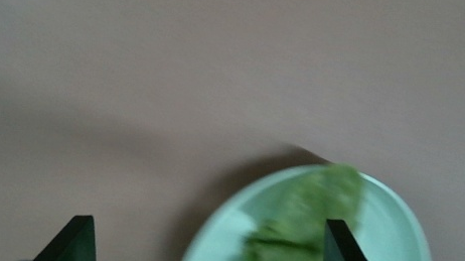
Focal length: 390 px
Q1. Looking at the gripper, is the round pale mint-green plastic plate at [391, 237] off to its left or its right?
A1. Right.

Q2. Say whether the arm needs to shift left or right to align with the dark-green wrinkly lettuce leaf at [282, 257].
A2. Right.

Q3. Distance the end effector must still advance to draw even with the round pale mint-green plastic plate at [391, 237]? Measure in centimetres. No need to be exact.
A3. 13 centimetres.

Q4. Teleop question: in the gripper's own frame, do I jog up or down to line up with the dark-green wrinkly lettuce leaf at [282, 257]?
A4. Down.

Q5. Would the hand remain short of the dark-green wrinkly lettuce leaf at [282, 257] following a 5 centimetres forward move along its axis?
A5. Yes.

